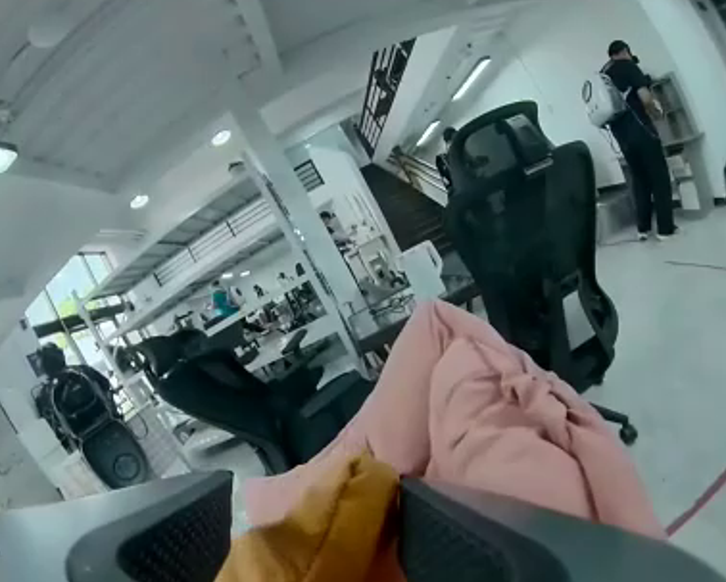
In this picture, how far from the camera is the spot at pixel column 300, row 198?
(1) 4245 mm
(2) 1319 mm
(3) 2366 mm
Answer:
(3) 2366 mm
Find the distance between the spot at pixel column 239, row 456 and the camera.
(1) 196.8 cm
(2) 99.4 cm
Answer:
(1) 196.8 cm
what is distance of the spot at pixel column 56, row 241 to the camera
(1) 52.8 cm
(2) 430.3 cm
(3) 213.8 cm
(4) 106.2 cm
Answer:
(3) 213.8 cm
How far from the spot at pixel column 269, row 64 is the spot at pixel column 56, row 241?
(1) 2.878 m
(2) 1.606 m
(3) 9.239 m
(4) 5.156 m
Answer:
(1) 2.878 m
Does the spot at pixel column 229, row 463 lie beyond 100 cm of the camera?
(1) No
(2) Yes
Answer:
(2) Yes
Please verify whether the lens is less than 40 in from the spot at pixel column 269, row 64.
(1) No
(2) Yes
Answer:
(1) No
